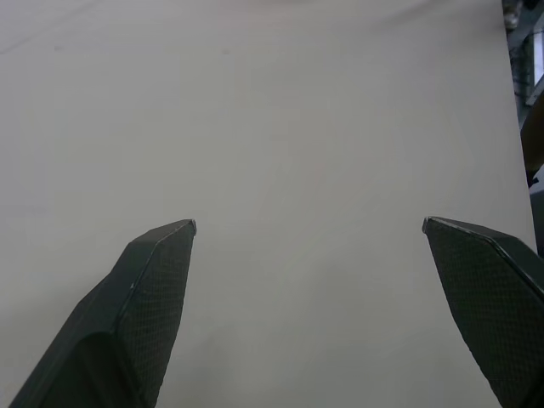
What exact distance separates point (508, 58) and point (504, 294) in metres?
0.293

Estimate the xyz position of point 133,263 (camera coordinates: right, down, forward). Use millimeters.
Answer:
(-27, 11, 67)

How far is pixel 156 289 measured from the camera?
0.070 metres

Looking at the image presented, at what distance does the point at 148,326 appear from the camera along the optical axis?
66 mm

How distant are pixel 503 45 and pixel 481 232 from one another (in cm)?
29.9

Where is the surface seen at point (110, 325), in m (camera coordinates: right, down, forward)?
(-0.027, 0.020, 0.056)

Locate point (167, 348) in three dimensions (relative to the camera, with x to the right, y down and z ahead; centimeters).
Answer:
(-2.3, 3.2, 7.4)

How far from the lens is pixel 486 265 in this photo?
72 mm

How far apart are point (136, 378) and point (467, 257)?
7.6 centimetres

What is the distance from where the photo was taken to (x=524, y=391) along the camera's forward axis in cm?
6.3

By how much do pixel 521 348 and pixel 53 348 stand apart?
8.4cm

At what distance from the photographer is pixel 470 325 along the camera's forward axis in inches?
3.10

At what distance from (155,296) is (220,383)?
0.079 ft

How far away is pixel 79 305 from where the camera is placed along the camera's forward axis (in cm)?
6.0

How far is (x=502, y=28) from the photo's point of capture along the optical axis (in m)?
0.306

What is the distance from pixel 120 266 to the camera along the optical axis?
66mm

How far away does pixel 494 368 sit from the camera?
0.230 ft
